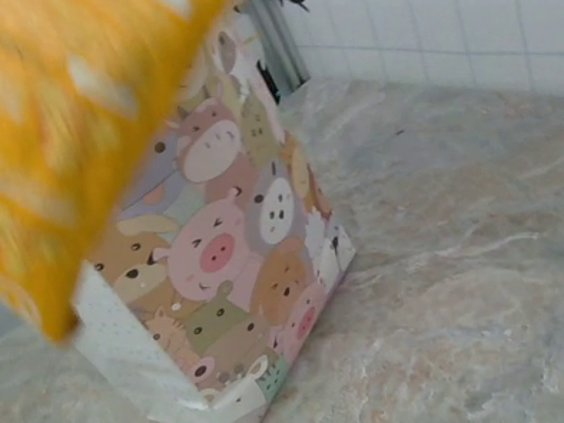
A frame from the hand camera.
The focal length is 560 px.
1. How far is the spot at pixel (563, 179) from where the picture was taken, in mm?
Close to 482 mm.
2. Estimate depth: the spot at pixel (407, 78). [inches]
Roughly 30.5 in from the viewpoint.
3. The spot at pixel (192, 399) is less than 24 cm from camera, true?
No
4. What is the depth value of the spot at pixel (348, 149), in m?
The spot at pixel (348, 149) sits about 0.681 m away.
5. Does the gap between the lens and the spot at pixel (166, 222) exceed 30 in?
No
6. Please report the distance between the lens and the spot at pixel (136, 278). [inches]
Close to 12.7 in.
